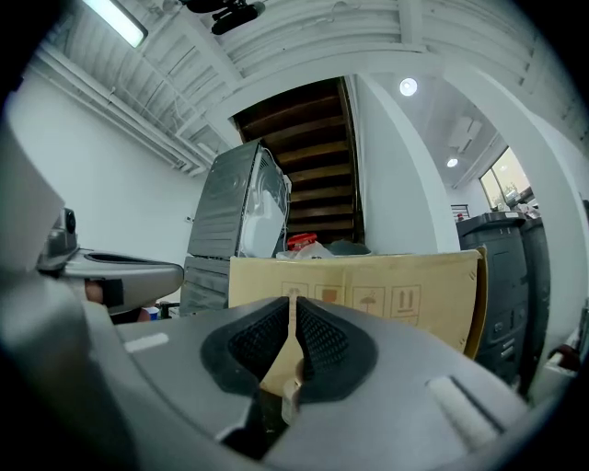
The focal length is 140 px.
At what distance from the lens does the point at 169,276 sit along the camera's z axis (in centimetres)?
10.7

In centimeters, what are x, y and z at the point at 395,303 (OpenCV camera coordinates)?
(15.3, 10.9, 17.3)

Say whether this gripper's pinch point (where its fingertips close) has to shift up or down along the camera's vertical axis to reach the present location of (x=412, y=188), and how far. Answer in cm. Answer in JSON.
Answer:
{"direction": "up", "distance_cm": 23.5}

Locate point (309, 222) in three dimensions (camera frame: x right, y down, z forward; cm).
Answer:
(23.1, -15.5, 221.9)

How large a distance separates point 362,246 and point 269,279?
106.6cm

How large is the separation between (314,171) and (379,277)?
168.1 centimetres

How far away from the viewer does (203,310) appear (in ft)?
2.062

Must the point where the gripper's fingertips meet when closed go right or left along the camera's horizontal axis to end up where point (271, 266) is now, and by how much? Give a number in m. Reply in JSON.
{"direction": "left", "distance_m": 0.037}

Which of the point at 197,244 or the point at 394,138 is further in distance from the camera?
the point at 197,244

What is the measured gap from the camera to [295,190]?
6.349 ft

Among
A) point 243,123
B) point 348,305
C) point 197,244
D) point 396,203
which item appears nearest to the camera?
point 348,305

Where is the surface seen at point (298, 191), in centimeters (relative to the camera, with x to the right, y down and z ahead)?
(4.7, -56.4, 191.9)

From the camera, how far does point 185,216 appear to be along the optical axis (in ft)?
6.638

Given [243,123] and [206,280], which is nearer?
[206,280]

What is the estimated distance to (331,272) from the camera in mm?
217

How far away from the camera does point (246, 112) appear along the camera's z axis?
1.310m

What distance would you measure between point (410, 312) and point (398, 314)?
2.0 cm

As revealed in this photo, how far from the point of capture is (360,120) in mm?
1196

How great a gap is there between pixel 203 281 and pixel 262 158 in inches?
33.56

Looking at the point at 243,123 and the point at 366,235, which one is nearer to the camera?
the point at 243,123

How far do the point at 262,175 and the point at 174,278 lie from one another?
2.888 ft

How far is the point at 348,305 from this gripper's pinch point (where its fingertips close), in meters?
0.143

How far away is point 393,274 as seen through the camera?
183mm

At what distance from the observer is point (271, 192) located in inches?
37.76

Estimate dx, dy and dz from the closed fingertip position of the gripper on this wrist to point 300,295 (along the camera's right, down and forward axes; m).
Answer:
(0.016, 0.057, 0.121)

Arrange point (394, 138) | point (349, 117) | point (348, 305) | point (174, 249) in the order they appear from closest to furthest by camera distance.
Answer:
point (348, 305), point (394, 138), point (349, 117), point (174, 249)

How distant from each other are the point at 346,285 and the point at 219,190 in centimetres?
92.7
